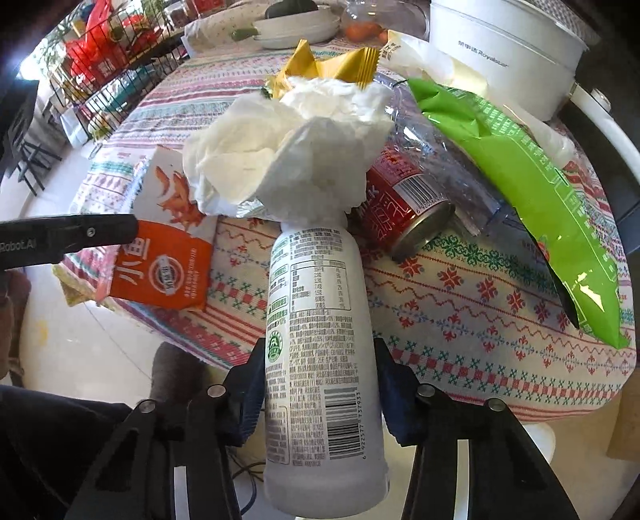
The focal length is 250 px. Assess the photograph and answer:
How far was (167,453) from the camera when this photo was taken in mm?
49

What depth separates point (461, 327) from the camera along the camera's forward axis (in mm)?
133

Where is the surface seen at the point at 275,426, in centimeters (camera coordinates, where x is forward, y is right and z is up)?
(7.7, -1.7, -5.2)

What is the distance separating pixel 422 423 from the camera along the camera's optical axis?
6.5cm

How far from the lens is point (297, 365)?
0.08 meters

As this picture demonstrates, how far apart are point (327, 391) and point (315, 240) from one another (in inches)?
2.58

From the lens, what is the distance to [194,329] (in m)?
0.16

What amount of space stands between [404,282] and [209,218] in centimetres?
14.1

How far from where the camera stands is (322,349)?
0.283ft

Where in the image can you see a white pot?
(504, 48)

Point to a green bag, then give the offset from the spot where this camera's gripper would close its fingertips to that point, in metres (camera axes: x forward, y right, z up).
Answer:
[520, 192], offset (-0.052, 0.087, 0.076)

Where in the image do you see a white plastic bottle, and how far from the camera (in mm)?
(320, 352), 85 mm

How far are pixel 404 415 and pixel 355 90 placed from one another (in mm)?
135

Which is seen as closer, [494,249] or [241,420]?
[241,420]

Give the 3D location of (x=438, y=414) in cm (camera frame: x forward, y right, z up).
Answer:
(6.4, 3.8, -4.3)

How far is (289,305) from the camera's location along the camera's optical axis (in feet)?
0.33

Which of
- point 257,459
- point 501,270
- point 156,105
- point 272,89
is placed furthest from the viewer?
point 257,459

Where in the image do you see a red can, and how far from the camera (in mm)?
[404,208], 112 mm

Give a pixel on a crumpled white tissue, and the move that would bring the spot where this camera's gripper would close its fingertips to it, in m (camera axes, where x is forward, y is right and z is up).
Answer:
(288, 147), offset (-0.052, -0.013, 0.084)

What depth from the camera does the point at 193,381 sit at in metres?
0.40

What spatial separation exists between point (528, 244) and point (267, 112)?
197 mm

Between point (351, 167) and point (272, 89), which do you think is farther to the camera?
point (272, 89)
